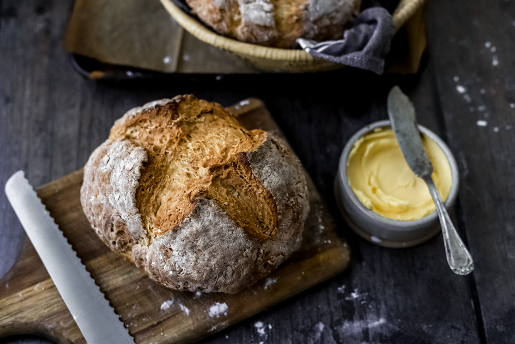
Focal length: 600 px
The round loaf of bread at pixel (196, 196) is approximately 182 mm in width.
The butter dish is approximately 102 mm in width.
The yellow butter is approximately 96 mm in width.
The straight-line distance between the round loaf of bread at pixel (196, 196) and the gray cloth napkin at pixel (358, 42) is 205 mm.
By my estimate, the round loaf of bread at pixel (196, 196) is 469 mm from the camera.
